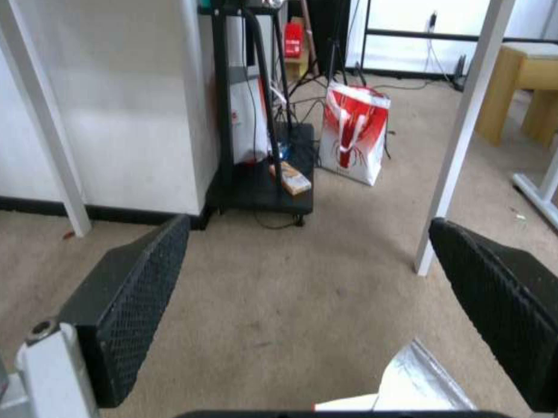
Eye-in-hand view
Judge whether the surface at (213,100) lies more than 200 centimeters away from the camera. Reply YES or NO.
NO
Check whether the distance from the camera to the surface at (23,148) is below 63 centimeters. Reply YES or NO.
NO
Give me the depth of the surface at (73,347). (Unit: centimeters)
6.0 centimeters, roughly.
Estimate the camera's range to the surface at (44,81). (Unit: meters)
About 0.909 meters.
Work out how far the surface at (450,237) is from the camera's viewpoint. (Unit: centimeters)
The depth is 10.7 centimeters.
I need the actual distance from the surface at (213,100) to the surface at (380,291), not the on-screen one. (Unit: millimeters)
I'd say 801 millimeters.
